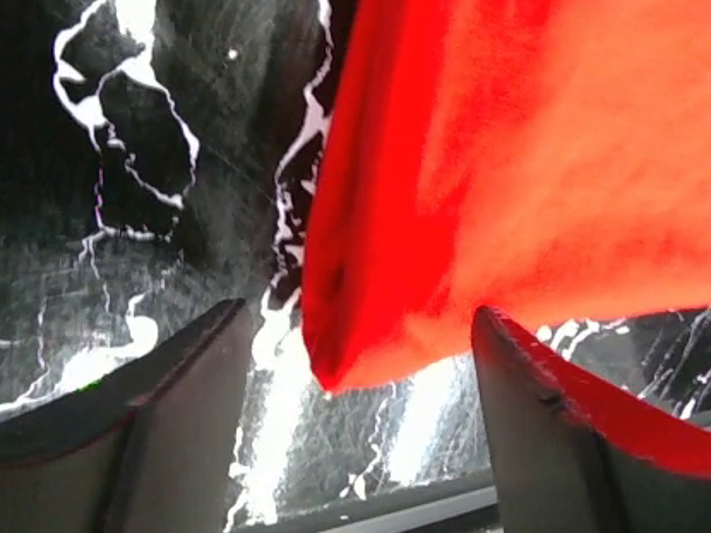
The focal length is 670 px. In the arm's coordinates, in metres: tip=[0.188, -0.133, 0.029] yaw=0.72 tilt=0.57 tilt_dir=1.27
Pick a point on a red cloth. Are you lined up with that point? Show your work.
Red cloth: at (627, 96)
Spot straight below the gripper: (341, 295)
Gap right in the image: about 0.082 m
Gap up in the image: about 0.034 m
Image right, in the arm's axes = (cos(yaw), sin(yaw)) = (cos(0.72), sin(0.72)) = (0.752, 0.659)
Image up, in the arm's axes = (-sin(yaw), cos(yaw)) = (-0.659, 0.752)
Move = gap right * image right + gap up * image up = 0.082 * (0.752, 0.659) + 0.034 * (-0.659, 0.752) = (0.039, 0.080) m
New position = tip + move = (0.188, -0.133) + (0.039, 0.080) = (0.227, -0.053) m
Length of the move = sqrt(0.039^2 + 0.080^2) = 0.089 m
Lined up (within 0.02 m)? 0.089 >= 0.02, so no
